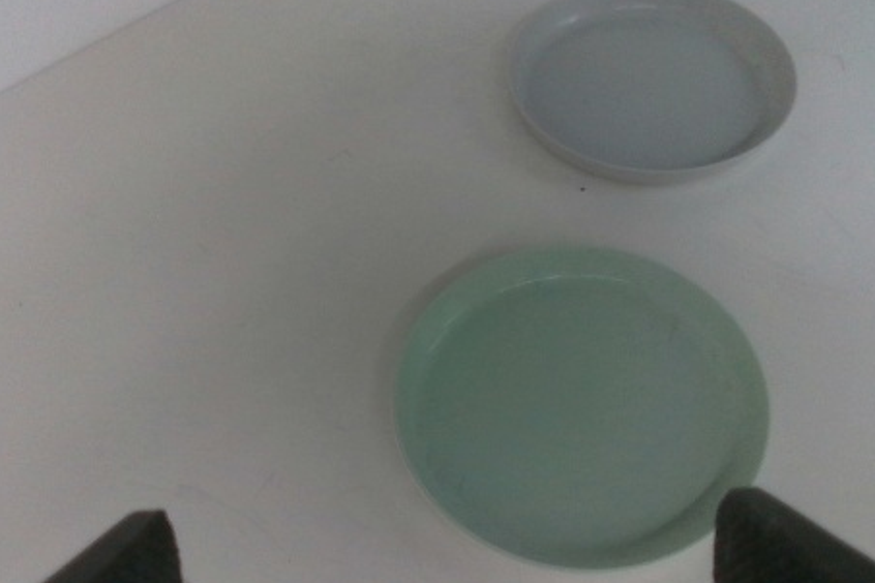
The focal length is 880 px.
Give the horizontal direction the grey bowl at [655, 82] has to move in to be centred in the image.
left
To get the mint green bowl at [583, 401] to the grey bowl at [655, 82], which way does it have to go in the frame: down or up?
up
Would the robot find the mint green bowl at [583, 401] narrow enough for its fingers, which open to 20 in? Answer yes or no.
yes
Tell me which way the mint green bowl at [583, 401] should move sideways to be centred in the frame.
left
